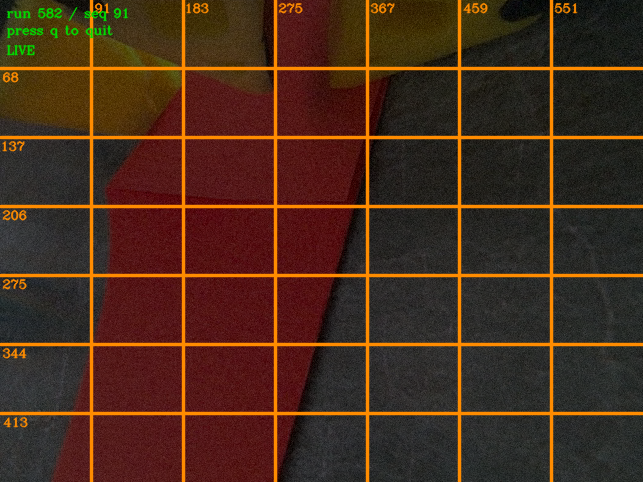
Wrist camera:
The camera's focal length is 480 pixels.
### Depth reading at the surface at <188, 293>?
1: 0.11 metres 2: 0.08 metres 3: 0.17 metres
1

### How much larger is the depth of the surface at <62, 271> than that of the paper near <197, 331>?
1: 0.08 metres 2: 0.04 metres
1

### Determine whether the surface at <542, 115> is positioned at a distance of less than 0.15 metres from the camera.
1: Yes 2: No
1

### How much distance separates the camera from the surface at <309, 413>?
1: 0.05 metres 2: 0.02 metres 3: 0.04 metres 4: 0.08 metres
4

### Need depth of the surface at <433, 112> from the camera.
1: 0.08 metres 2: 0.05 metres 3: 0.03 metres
1

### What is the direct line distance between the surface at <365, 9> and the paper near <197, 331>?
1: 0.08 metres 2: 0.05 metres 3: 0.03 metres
1

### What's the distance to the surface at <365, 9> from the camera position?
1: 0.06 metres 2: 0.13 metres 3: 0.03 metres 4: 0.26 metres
1

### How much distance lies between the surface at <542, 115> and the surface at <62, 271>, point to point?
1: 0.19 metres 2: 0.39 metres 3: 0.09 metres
1

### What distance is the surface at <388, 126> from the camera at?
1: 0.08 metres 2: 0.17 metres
1

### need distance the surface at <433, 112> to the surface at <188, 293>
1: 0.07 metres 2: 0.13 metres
1

